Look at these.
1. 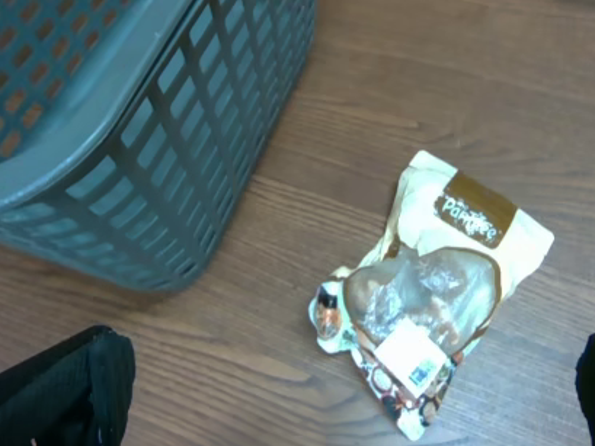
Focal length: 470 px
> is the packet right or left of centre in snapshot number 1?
Right
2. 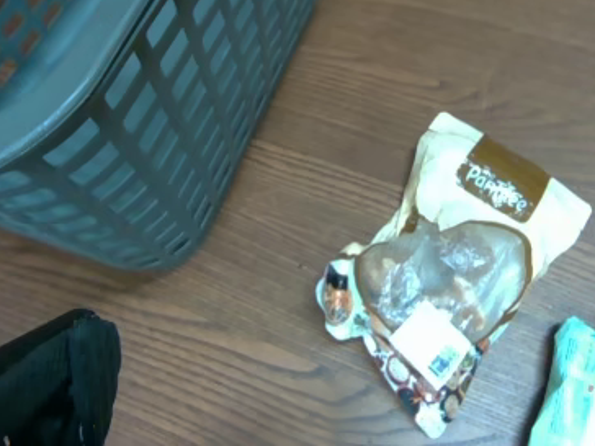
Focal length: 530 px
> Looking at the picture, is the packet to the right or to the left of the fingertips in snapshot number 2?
Right
